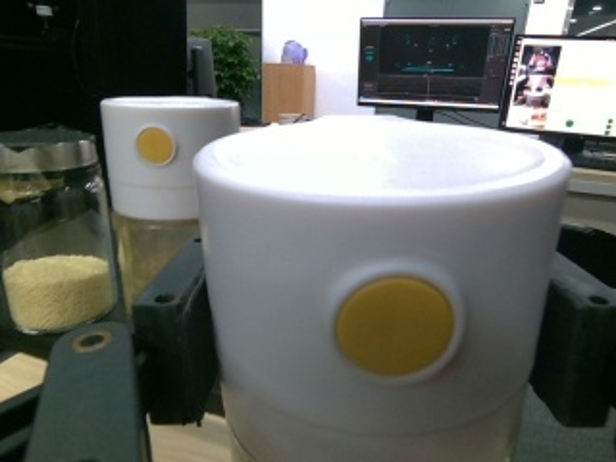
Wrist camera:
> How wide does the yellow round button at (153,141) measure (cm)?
1.5 cm
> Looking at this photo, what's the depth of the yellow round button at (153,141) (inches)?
6.5 in
